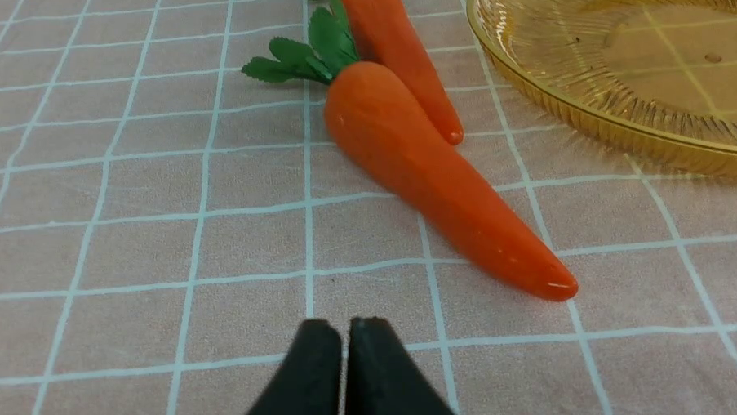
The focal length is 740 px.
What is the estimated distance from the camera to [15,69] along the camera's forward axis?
0.409m

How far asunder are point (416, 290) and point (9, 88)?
262mm

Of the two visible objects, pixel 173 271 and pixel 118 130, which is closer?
pixel 173 271

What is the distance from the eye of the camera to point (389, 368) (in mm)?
97

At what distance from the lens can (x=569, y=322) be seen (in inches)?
10.60

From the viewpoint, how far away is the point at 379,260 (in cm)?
29.3

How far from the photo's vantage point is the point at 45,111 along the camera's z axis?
0.378m

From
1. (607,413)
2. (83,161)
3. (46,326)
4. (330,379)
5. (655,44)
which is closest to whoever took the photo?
(330,379)

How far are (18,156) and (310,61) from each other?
5.96 inches

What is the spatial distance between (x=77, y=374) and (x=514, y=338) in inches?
6.14

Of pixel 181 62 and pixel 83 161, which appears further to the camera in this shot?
pixel 181 62

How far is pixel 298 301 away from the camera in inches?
11.07

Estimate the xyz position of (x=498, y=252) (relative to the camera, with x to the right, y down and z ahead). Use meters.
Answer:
(0.047, 0.017, 0.274)

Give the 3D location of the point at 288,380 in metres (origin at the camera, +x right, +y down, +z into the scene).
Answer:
(-0.010, 0.022, 0.093)

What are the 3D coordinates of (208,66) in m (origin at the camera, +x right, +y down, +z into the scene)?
(-0.088, -0.078, 0.401)

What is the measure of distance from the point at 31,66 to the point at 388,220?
0.791 ft

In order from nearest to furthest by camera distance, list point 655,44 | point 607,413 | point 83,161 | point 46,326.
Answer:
point 607,413 < point 46,326 < point 83,161 < point 655,44

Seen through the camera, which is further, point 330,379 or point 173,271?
point 173,271

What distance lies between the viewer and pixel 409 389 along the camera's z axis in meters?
0.092

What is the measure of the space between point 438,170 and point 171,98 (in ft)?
0.537

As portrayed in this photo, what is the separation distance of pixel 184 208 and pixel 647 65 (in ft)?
0.795

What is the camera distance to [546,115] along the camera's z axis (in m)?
0.354

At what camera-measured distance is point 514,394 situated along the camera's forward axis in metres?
0.249
